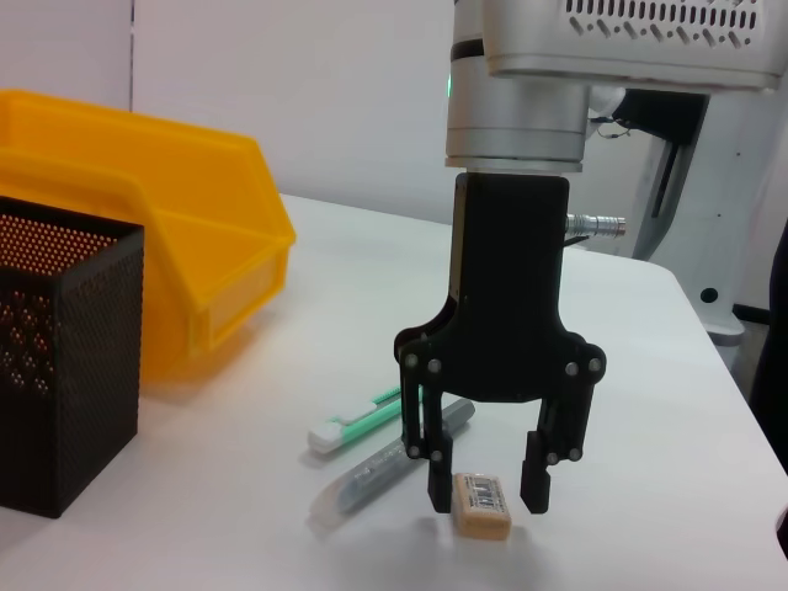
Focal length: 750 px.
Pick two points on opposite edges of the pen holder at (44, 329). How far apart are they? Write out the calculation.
Physical span ≈ 12.7 cm
Edges: (71, 212), (71, 501)
Span in pixels = 501 − 212 = 289 px
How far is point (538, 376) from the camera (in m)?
0.286
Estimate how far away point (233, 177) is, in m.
0.492
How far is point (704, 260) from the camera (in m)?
2.023
